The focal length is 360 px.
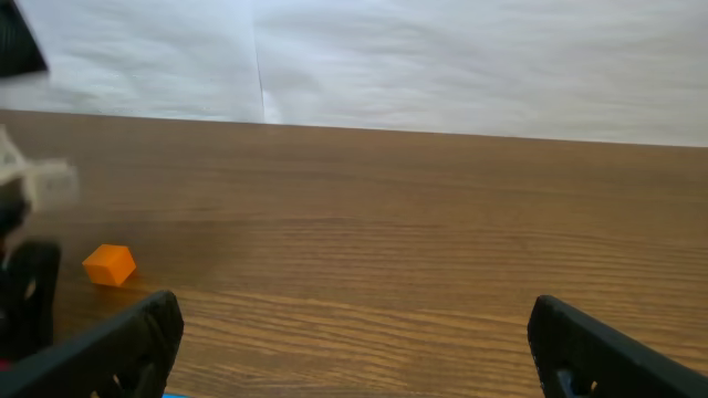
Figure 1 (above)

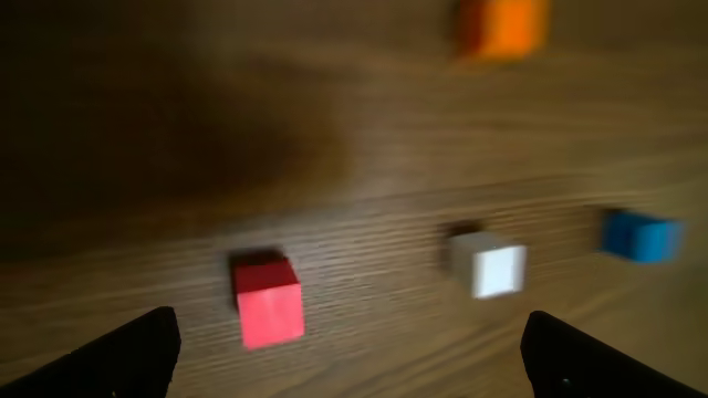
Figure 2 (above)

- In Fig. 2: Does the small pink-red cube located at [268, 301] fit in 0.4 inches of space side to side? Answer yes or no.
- No.
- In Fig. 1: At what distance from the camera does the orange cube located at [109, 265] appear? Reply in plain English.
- It's about 13 inches away.
